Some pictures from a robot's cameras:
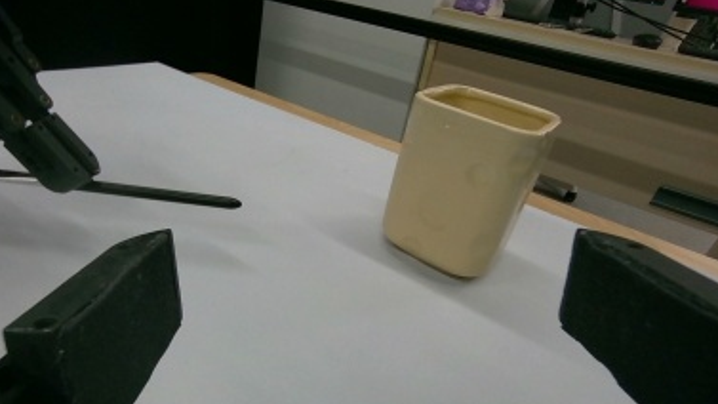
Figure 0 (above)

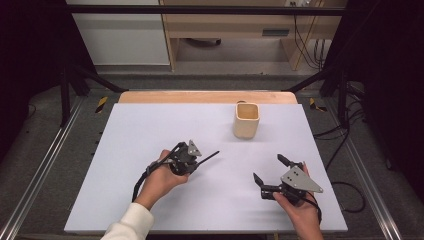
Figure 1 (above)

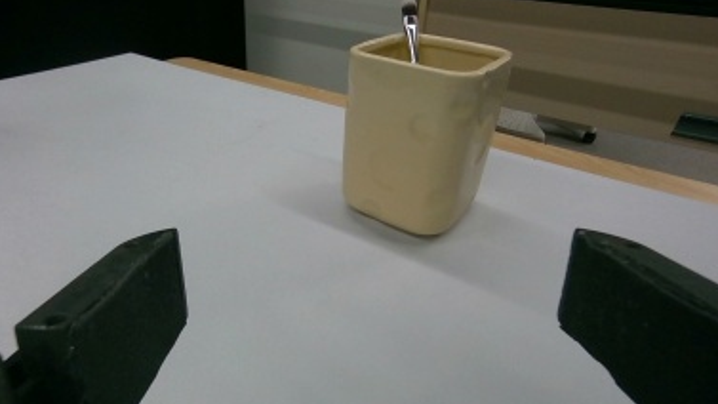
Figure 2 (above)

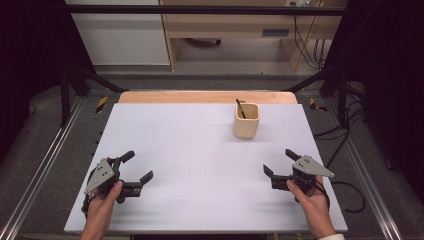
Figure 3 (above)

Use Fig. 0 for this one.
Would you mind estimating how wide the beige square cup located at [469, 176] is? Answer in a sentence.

The beige square cup located at [469, 176] has a width of 84mm.

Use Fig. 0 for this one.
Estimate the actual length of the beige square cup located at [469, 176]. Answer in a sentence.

At its longest, the beige square cup located at [469, 176] measures roughly 132mm.

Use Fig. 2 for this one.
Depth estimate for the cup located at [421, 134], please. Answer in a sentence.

Looking through the camera, the cup located at [421, 134] is about 228mm away.

